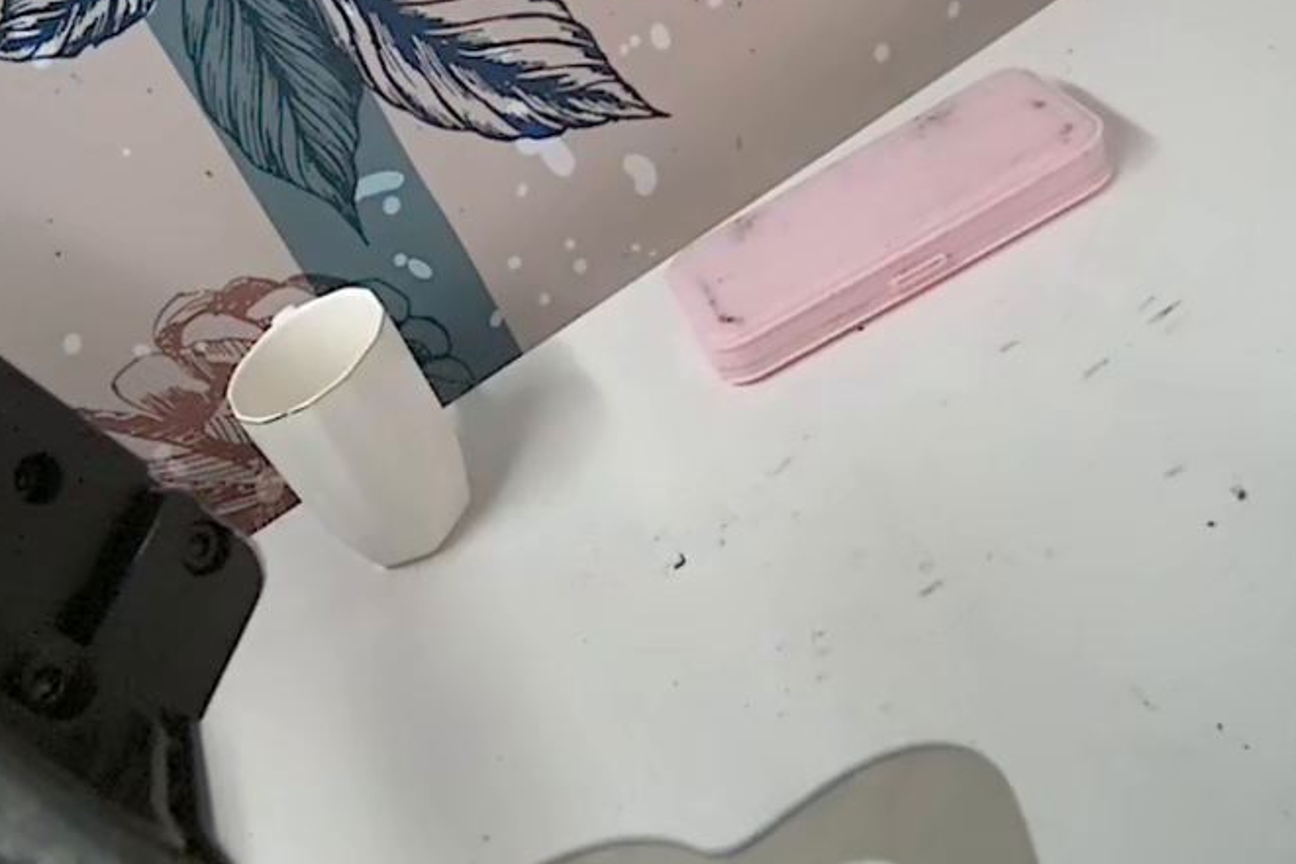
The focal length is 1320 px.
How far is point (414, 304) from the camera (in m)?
0.79
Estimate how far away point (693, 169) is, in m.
0.80
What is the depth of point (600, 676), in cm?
54.6
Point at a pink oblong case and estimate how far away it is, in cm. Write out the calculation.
Position in the image: (998, 161)
Edges: (695, 330), (1088, 106)
Size in pixels = √((1088 - 695)² + (330 - 106)²) = 452 px
Physical size ≈ 20.5 cm
Distance = focal length × physical size / size in pixels = 1320 × 20.5 / 452 = 59.9 cm
